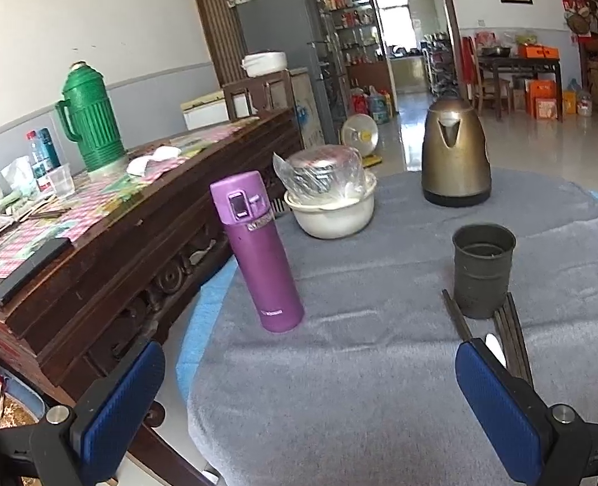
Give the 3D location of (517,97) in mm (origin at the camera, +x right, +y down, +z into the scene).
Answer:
(2845, -1914, 3539)

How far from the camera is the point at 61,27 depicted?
1.16 m

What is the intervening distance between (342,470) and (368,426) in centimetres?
5.4

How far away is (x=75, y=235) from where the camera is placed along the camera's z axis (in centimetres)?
41.5

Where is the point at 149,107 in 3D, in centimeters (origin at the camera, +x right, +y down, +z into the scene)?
(-90.4, -81.6, 182.1)

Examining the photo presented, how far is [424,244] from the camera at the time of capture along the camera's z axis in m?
0.55

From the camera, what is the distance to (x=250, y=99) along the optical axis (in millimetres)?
1739

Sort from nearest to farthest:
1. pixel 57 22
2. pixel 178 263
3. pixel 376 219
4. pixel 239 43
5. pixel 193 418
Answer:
pixel 193 418, pixel 178 263, pixel 376 219, pixel 57 22, pixel 239 43

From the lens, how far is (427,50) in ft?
13.55

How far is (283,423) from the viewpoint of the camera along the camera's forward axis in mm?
328

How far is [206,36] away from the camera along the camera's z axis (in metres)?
2.35

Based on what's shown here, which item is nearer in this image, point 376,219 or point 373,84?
point 376,219

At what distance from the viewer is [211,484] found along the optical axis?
0.54 metres

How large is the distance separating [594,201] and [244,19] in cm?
319.9

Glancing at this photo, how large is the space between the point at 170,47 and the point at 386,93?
10.737 feet

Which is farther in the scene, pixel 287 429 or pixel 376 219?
pixel 376 219

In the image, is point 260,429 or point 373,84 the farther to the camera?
point 373,84

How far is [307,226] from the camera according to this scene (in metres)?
0.66

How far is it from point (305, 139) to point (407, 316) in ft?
7.25

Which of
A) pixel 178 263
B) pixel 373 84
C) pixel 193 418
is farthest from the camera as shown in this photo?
pixel 373 84

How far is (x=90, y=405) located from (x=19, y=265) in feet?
1.38

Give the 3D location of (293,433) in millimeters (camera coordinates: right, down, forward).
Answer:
(-6, 195, 315)

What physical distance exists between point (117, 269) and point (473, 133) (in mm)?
655
